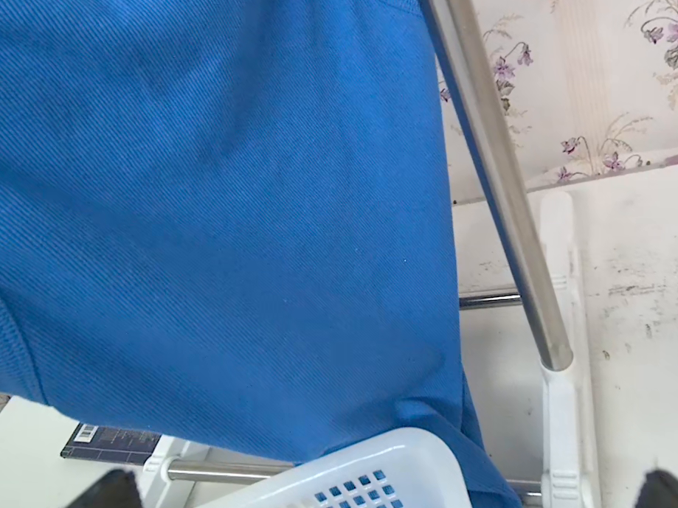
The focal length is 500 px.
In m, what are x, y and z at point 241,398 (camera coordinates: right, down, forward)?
(-0.052, 0.073, 0.286)

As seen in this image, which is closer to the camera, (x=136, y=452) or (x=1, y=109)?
(x=1, y=109)

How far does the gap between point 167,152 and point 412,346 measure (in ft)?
0.64

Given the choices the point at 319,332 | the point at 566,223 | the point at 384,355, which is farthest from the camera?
the point at 566,223

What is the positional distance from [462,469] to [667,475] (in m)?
0.22

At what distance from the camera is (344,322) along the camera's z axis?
31.1 cm

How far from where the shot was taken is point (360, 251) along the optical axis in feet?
1.00

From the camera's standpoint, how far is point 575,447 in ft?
1.06

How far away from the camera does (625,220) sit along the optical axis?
47.6 centimetres

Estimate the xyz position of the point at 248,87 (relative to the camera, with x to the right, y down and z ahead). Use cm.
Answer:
(-4.4, -7.8, 24.8)

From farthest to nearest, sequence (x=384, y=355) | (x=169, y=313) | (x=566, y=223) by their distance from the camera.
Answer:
(x=566, y=223)
(x=384, y=355)
(x=169, y=313)

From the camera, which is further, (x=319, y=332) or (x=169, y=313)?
(x=319, y=332)

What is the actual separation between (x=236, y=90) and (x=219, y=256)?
0.08 meters

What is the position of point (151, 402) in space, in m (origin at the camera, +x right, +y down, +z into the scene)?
(-0.092, 0.068, 0.262)

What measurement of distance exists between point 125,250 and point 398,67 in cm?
16.3

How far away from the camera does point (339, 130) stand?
0.28m

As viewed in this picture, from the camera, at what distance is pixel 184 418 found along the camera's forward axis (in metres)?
0.28

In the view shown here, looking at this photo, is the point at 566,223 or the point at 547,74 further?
the point at 547,74

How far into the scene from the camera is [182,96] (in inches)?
9.08

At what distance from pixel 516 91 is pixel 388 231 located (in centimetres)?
32.5

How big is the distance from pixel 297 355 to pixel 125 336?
0.10 m

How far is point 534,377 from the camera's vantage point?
1.363 ft

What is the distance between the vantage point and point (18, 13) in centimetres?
19.2
